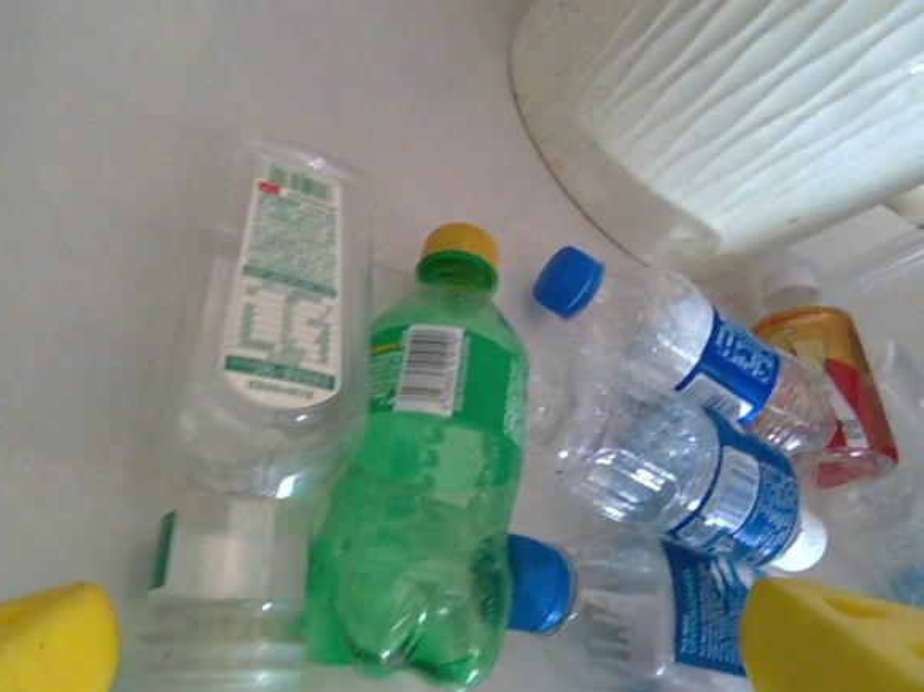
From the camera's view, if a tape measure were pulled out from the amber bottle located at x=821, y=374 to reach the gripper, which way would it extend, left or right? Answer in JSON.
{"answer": "left"}
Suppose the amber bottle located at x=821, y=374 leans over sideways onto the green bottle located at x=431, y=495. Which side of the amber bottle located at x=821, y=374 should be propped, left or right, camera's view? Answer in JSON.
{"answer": "left"}
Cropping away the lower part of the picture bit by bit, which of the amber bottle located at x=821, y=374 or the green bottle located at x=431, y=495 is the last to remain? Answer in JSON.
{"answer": "the amber bottle"}
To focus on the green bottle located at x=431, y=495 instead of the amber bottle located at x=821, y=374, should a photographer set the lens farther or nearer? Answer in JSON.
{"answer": "nearer"}
